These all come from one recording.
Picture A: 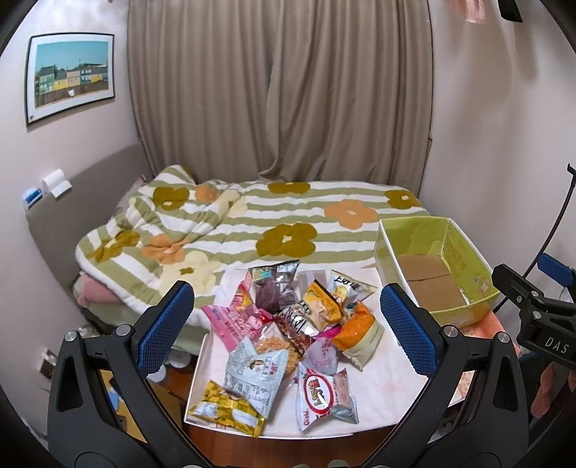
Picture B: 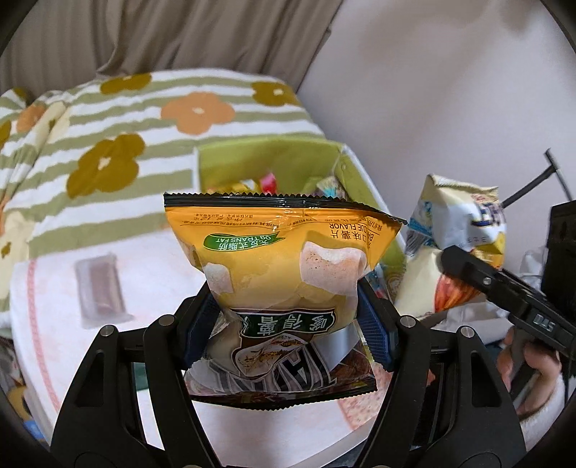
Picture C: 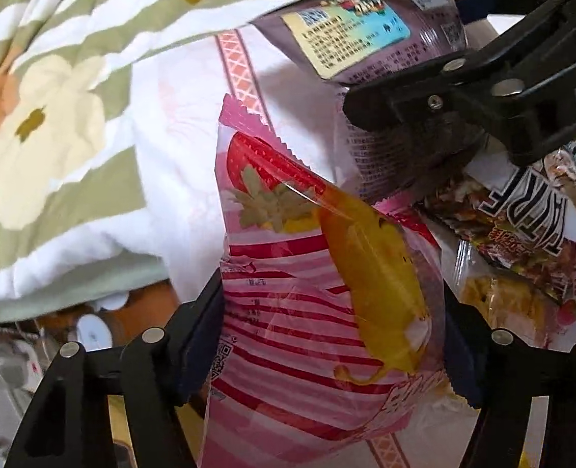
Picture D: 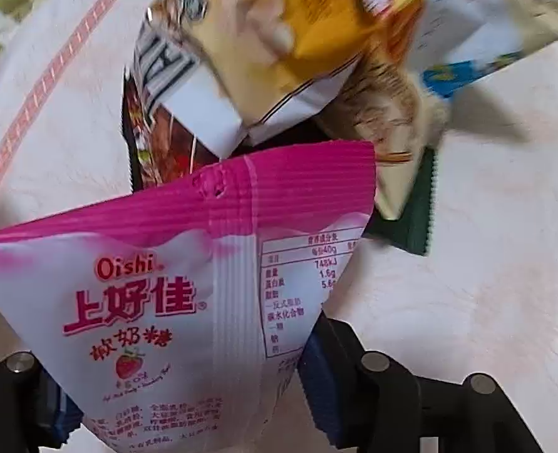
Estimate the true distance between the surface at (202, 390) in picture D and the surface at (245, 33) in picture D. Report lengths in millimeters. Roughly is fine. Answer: 104 millimeters or so.
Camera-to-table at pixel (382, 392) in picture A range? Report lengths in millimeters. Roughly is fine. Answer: 287 millimeters or so.
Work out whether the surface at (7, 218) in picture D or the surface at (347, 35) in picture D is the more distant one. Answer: The surface at (7, 218) in picture D is more distant.
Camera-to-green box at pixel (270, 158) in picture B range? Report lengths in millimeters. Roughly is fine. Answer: The depth is 331 millimeters.
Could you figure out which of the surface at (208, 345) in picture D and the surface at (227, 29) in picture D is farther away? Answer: The surface at (227, 29) in picture D is further away.
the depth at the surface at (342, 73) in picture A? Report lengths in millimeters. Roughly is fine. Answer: Maybe 1152 millimeters.
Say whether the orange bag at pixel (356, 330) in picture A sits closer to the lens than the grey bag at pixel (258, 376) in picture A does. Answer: no
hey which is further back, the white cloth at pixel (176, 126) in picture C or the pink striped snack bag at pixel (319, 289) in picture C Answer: The white cloth.
